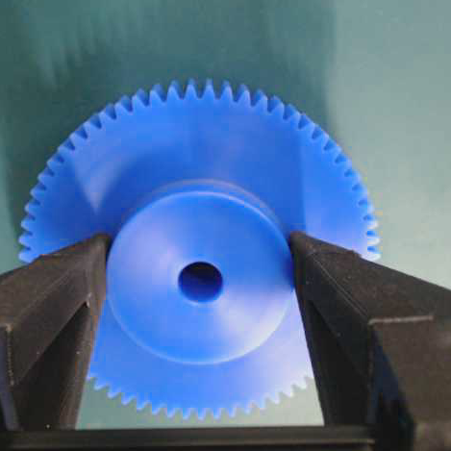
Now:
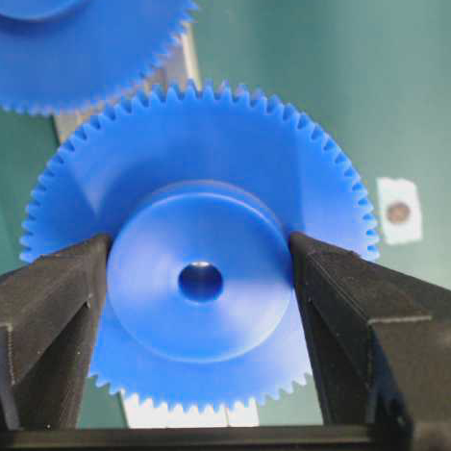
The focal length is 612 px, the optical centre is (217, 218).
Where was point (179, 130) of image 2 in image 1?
moved
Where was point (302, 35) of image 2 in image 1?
out of view
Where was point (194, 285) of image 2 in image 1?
moved
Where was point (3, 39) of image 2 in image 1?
out of view
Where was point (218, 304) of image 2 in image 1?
moved
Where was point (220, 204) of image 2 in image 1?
moved
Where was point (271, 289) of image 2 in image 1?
moved
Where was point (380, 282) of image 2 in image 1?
on the gripper
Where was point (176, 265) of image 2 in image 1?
moved
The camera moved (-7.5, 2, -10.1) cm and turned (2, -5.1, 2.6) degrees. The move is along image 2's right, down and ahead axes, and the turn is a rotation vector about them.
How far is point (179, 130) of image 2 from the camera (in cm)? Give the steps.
Match in image 1: it moved, so can't triangulate
Depth by eye ≈ 15.8 cm
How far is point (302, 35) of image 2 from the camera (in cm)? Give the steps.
Match in image 1: out of view, so can't triangulate
Depth by eye ≈ 26.8 cm
